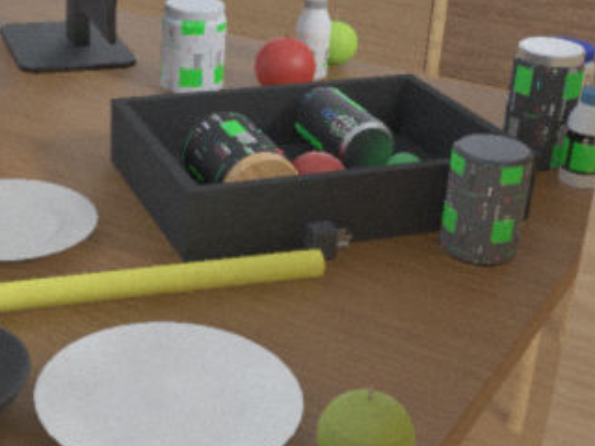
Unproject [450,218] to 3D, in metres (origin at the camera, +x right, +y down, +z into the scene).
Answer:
(0.146, -0.005, 1.116)

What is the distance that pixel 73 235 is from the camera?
42.53 inches

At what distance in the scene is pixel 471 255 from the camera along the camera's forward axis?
1113 millimetres

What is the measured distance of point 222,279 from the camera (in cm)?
102.3

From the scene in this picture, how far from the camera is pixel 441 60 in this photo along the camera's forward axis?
249.5 cm

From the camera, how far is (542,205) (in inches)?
49.66

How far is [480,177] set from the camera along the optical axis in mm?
1079

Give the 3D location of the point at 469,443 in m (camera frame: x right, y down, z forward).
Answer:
(0.324, 0.420, 2.247)

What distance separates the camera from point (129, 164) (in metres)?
1.210

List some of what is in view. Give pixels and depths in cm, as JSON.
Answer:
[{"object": "jar", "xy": [543, 95], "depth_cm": 130.4}]

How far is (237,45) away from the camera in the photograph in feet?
5.607
